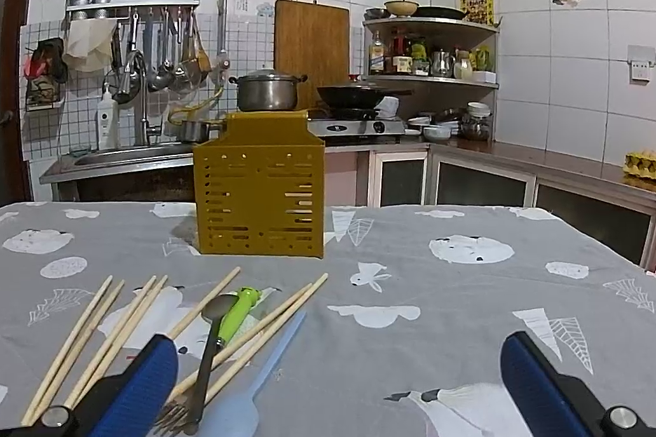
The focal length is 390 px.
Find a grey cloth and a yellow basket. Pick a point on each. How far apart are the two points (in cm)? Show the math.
Grey cloth: at (386, 406), depth ≈ 22.4 cm
Yellow basket: at (259, 180), depth ≈ 43.3 cm
Difference in the image plane ≈ 20.0 cm
Depth difference = 43.3 − 22.4 = 20.9 cm
Total distance = √(difference in the image plane² + depth difference²) = √(20.0² + 20.9²) = 28.9 cm
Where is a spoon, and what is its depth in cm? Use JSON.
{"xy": [227, 426], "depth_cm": 19.4}
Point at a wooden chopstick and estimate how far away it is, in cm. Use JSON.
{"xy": [248, 335], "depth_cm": 29.0}
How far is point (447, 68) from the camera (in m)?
1.907
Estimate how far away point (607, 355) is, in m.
0.252
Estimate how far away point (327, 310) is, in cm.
34.0
